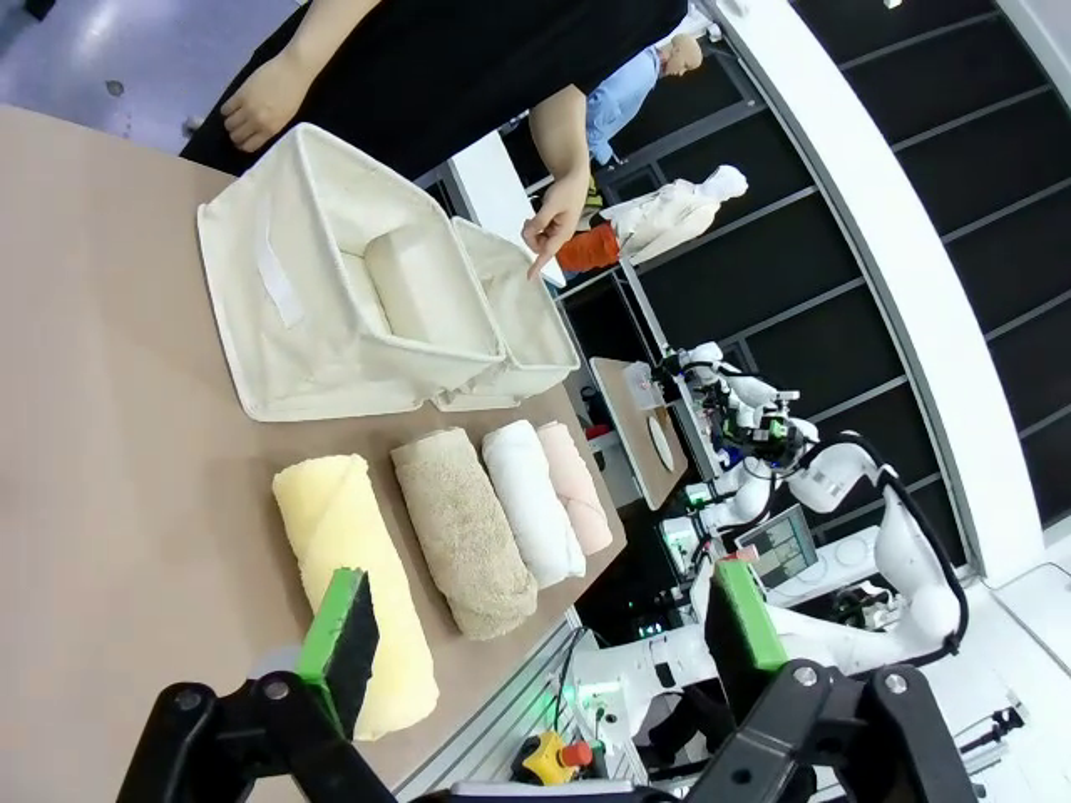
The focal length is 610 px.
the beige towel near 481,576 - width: 8.8 centimeters.
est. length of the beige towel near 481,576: 20.3 centimeters.
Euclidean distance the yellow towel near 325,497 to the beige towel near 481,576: 19.5 centimeters.
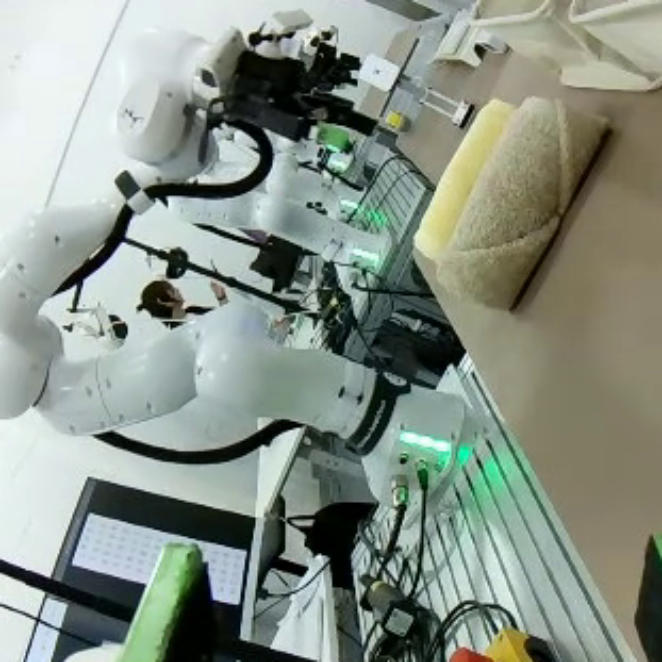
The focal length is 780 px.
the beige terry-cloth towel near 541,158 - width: 8.7 centimeters.
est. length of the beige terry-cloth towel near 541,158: 20.2 centimeters.
